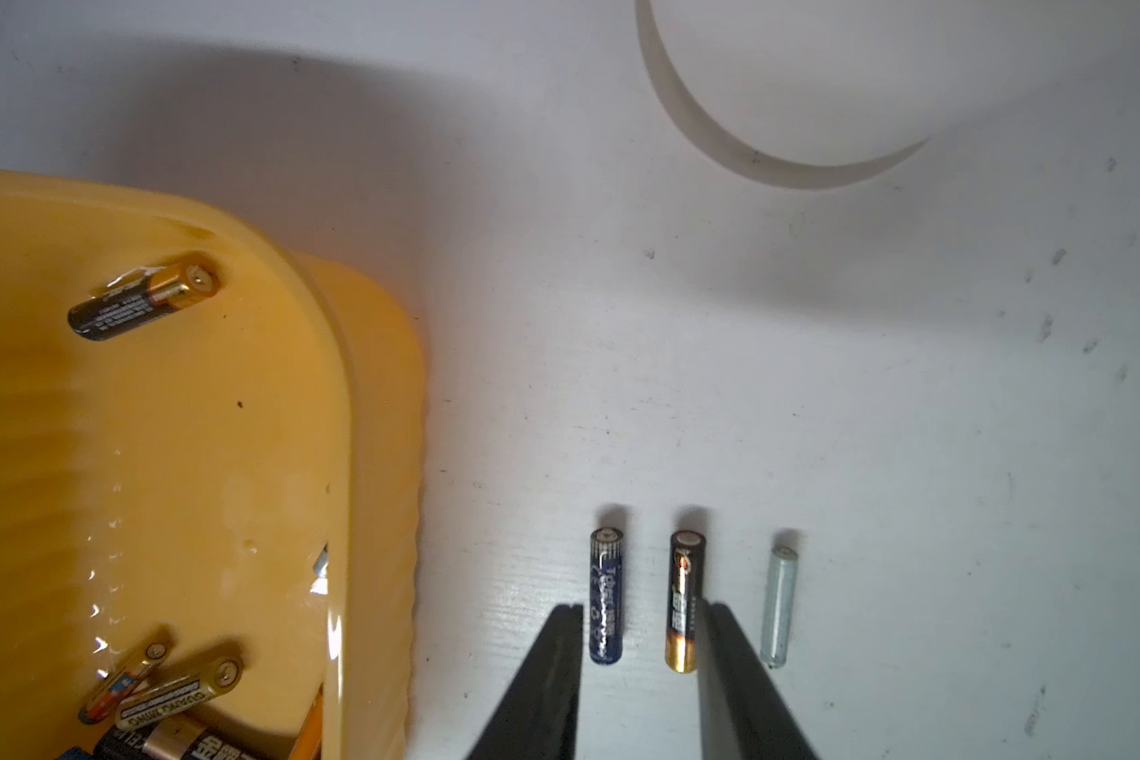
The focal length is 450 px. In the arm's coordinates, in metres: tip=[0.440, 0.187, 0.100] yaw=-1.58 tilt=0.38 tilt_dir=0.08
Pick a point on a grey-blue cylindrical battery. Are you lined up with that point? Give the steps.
Grey-blue cylindrical battery: pixel (783, 561)
Spot straight below the gripper: (642, 484)
Error right in the picture ≈ 0.055 m
Error up in the picture ≈ -0.025 m
Picture right, in the arm's axes = (cos(yaw), sin(yaw)) = (cos(-1.58), sin(-1.58)) = (-0.009, -1.000)
Picture up, in the arm's axes = (-sin(yaw), cos(yaw)) = (1.000, -0.009)
Move = error right × picture right + error up × picture up = 0.055 × (-0.009, -1.000) + (-0.025) × (1.000, -0.009) = (-0.025, -0.055) m
New position = tip + move = (0.440, 0.187) + (-0.025, -0.055) = (0.415, 0.132) m
Length of the move = √((-0.025)² + (-0.055)²) = 0.060 m
Lined up (within 0.02 m)? 0.060 ≥ 0.02, so no
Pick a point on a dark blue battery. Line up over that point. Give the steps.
Dark blue battery: pixel (608, 538)
Spot straight below the gripper: (642, 484)
Error right in the picture ≈ -0.013 m
Error up in the picture ≈ -0.018 m
Picture right, in the arm's axes = (cos(yaw), sin(yaw)) = (cos(-1.58), sin(-1.58)) = (-0.009, -1.000)
Picture up, in the arm's axes = (-sin(yaw), cos(yaw)) = (1.000, -0.009)
Move = error right × picture right + error up × picture up = -0.013 × (-0.009, -1.000) + (-0.018) × (1.000, -0.009) = (-0.018, 0.013) m
New position = tip + move = (0.440, 0.187) + (-0.018, 0.013) = (0.422, 0.200) m
Length of the move = √((-0.018)² + 0.013²) = 0.022 m
Already lined up (within 0.02 m)? 0.022 ≥ 0.02, so no
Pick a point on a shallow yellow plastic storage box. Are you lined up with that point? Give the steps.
Shallow yellow plastic storage box: pixel (212, 443)
Spot straight below the gripper: (642, 484)
Error right in the picture ≈ -0.175 m
Error up in the picture ≈ 0.013 m
Picture right, in the arm's axes = (cos(yaw), sin(yaw)) = (cos(-1.58), sin(-1.58)) = (-0.009, -1.000)
Picture up, in the arm's axes = (-sin(yaw), cos(yaw)) = (1.000, -0.009)
Move = error right × picture right + error up × picture up = -0.175 × (-0.009, -1.000) + 0.013 × (1.000, -0.009) = (0.015, 0.175) m
New position = tip + move = (0.440, 0.187) + (0.015, 0.175) = (0.455, 0.362) m
Length of the move = √(0.015² + 0.175²) = 0.176 m
Lined up (within 0.02 m)? 0.176 ≥ 0.02, so no
